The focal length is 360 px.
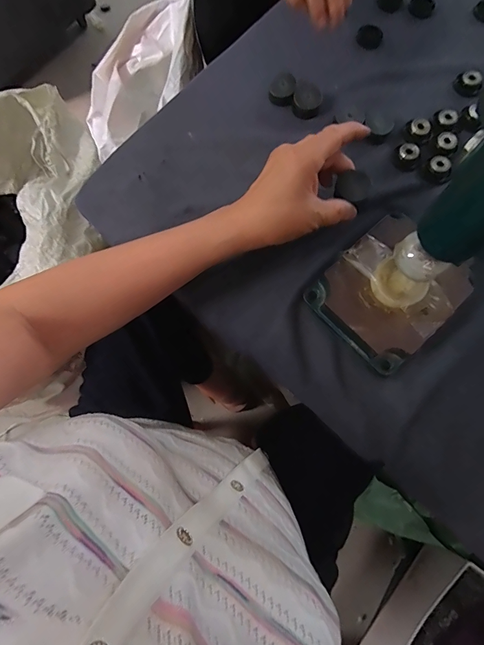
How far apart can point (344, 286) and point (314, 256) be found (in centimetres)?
5.3

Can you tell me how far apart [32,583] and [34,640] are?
0.024 metres

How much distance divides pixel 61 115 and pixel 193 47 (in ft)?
1.234

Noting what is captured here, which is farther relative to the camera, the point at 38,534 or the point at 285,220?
the point at 285,220

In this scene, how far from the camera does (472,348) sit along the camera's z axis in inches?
14.24

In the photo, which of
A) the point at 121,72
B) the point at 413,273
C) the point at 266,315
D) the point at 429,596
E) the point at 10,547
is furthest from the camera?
the point at 121,72

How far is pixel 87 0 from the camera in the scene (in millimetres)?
1065

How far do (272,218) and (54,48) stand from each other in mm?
1231

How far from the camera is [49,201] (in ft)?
1.398

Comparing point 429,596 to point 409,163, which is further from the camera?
point 429,596

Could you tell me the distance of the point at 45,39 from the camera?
101.9cm

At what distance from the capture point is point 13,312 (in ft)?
0.935

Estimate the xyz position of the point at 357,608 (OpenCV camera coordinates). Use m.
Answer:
(0.228, 0.565, 0.717)

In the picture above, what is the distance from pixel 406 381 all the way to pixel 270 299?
15.2 centimetres

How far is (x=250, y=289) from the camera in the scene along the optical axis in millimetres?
373

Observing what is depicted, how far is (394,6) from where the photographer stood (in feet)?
1.580

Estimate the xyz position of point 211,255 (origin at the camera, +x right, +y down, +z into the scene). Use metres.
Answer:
(-0.026, -0.058, 0.316)

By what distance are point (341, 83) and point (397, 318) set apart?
315 millimetres

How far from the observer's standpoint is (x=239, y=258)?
37.8 centimetres

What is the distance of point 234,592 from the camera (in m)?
0.211

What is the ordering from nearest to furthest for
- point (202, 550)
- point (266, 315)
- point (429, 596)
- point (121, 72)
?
point (202, 550), point (266, 315), point (429, 596), point (121, 72)

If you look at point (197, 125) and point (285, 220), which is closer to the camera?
point (285, 220)

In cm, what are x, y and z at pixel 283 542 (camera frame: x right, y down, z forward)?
(3.3, 17.3, 28.6)
